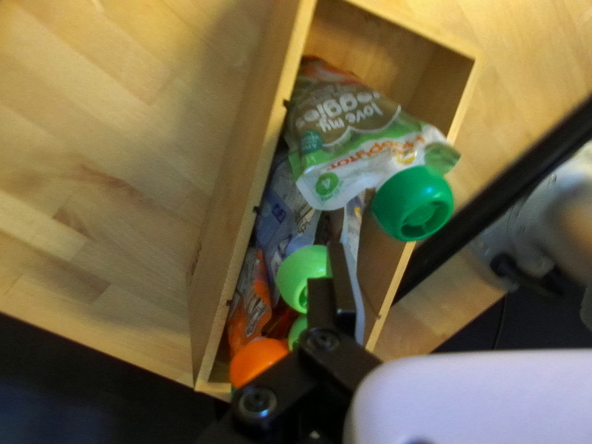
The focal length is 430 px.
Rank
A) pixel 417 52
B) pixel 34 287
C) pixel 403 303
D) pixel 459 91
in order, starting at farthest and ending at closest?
1. pixel 403 303
2. pixel 34 287
3. pixel 417 52
4. pixel 459 91

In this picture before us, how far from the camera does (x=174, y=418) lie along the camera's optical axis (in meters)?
0.60

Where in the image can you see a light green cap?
(301,275)

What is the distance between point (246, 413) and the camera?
0.299ft

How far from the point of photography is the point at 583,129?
37.9 cm

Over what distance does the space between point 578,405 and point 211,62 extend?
27.4cm

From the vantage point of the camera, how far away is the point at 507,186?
0.40 meters

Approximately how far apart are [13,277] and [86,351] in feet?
0.90

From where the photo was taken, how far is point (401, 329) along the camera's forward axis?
0.49 meters

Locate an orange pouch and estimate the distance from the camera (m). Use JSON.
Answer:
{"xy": [253, 300], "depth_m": 0.245}

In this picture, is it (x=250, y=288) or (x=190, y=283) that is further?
(x=190, y=283)

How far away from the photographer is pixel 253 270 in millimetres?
256

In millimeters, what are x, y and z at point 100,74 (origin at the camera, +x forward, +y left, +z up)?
(273, 123, 93)

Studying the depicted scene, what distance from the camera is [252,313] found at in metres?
0.24

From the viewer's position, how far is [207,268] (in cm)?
31.1

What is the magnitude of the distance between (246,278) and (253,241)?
0.02 metres

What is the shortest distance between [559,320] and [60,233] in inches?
20.68

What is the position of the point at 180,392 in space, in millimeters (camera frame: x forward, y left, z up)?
(638, 173, -255)

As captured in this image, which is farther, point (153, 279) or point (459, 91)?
point (153, 279)
